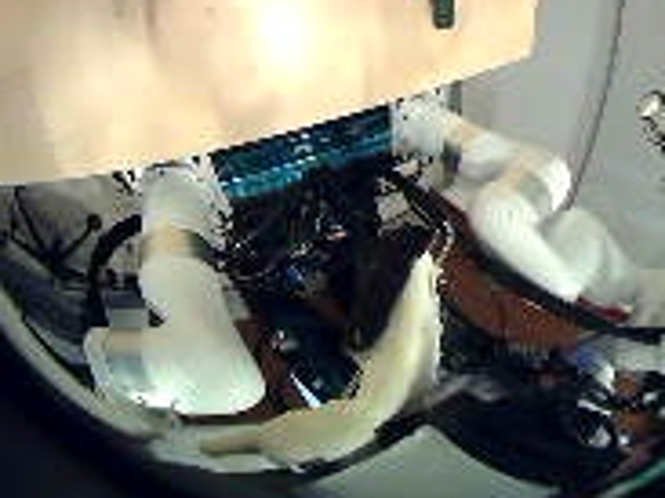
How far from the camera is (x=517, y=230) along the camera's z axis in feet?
1.029

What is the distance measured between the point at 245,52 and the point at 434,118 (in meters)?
0.342

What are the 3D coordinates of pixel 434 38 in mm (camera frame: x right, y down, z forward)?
(163, -323, 339)

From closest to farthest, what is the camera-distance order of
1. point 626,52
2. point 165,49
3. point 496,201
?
point 165,49
point 496,201
point 626,52

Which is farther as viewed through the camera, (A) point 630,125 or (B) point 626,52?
(A) point 630,125

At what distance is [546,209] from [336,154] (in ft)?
1.168

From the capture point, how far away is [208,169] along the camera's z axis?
0.417 m

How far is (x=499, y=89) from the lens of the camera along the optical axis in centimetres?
102.9

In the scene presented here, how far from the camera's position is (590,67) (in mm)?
604

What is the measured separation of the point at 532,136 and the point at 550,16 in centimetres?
59.2

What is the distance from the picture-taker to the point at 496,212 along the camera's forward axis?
32.1 cm

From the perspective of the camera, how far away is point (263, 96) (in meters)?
0.324

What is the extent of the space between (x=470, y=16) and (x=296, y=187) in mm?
466

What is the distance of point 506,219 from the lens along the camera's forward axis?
317 millimetres

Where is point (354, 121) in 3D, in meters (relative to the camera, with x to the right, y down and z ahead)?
(0.034, -0.213, 0.459)

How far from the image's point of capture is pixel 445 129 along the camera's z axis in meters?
0.427

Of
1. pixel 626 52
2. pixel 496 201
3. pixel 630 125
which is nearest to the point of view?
pixel 496 201

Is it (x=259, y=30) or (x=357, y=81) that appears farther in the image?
(x=357, y=81)

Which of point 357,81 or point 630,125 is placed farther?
point 630,125

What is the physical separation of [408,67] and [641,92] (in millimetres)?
958

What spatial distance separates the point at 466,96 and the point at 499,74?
0.909 ft

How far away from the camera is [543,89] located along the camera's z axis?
0.838 m

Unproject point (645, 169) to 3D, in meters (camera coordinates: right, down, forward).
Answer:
(1.157, -0.059, 0.689)
